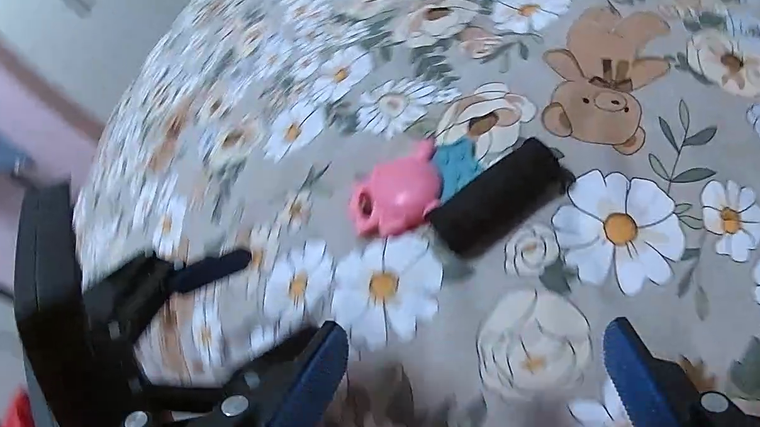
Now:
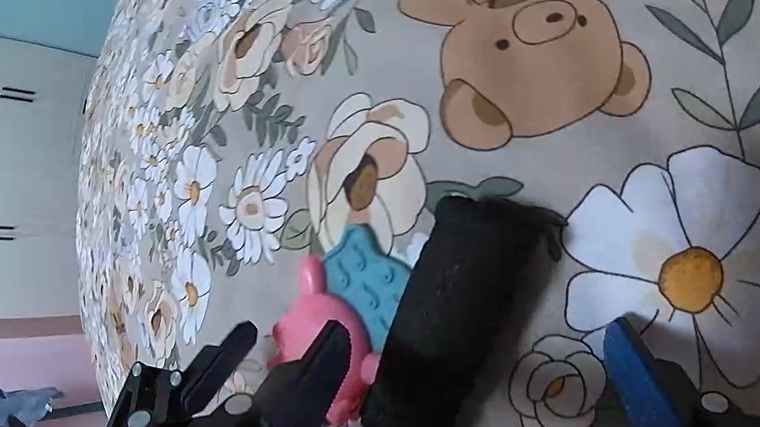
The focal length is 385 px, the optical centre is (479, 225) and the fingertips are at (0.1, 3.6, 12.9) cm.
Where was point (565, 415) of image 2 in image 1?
[529, 264]
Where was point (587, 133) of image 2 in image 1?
[603, 150]
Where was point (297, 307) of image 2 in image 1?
[401, 163]
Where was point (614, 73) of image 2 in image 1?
[628, 136]
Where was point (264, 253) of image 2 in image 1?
[386, 130]
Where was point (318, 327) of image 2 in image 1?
[412, 178]
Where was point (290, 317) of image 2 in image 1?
[389, 167]
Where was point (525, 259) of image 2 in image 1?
[544, 186]
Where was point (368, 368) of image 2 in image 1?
[431, 206]
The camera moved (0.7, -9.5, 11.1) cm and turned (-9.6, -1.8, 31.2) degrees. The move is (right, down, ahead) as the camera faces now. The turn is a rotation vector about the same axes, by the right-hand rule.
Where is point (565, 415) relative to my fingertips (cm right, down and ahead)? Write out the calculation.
Same point in image 1: (529, 264)
Lens distortion: too large to triangulate
Depth ≈ 11.1 cm
Right of the camera ≈ 2.8 cm
Down from the camera ≈ 6.1 cm
Offset = (right, down, depth) - fingertips = (2.8, 6.1, 11.1) - (0.1, 3.6, 12.9) = (2.7, 2.5, -1.8) cm
Would the fingertips close on that exact spot? no
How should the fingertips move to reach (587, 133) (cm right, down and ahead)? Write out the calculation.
Same point in image 1: (603, 150)
Lens distortion: too large to triangulate
Depth ≈ 11.7 cm
Right of the camera ≈ 3.4 cm
Down from the camera ≈ -3.0 cm
Offset = (right, down, depth) - fingertips = (3.4, -3.0, 11.7) - (0.1, 3.6, 12.9) = (3.3, -6.6, -1.2) cm
Would the fingertips close on that exact spot? no
